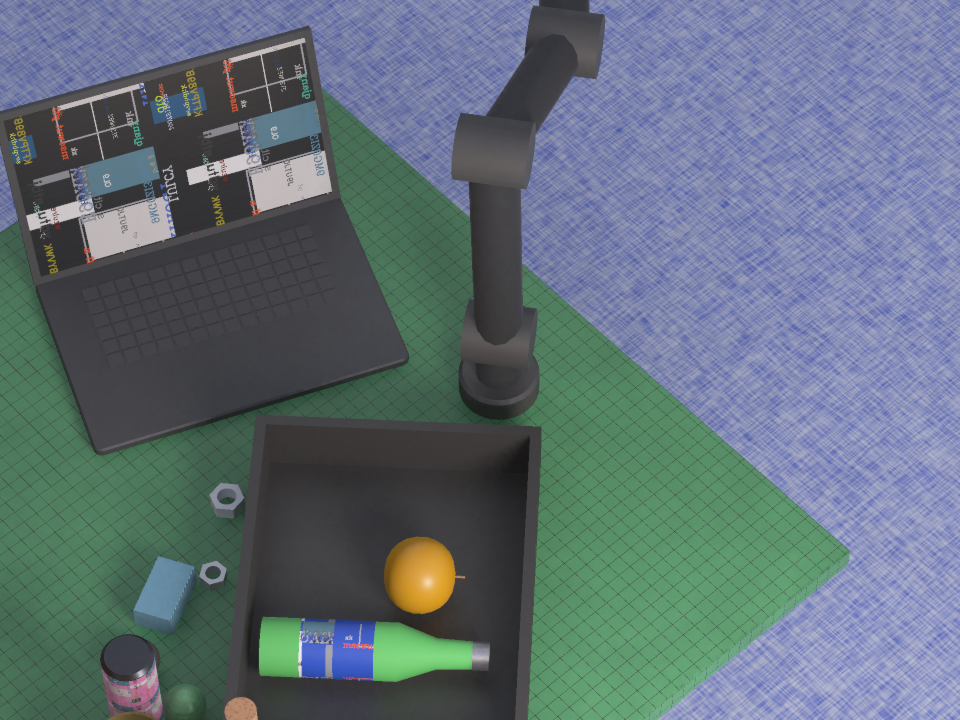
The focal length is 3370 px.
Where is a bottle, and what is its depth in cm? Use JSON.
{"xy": [360, 650], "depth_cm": 338.7}
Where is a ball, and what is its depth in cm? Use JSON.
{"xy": [185, 703], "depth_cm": 337.3}
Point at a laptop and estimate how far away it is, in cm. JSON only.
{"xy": [195, 242], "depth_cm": 374.6}
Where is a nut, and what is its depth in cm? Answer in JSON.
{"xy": [213, 582], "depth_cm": 348.7}
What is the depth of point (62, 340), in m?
3.668
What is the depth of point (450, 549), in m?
3.522
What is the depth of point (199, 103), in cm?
366.1
